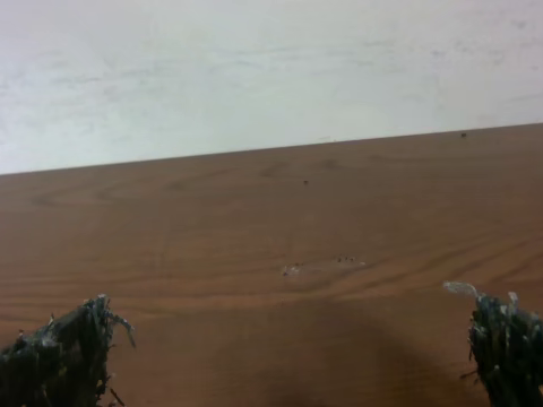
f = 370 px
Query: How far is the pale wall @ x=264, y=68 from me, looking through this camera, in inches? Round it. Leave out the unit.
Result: 21
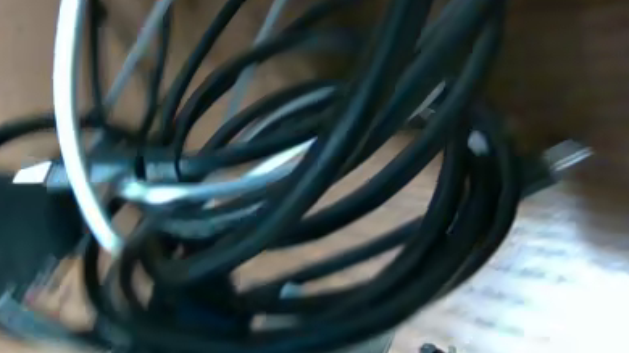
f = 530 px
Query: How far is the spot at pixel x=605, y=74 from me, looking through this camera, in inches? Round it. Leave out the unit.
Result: 5
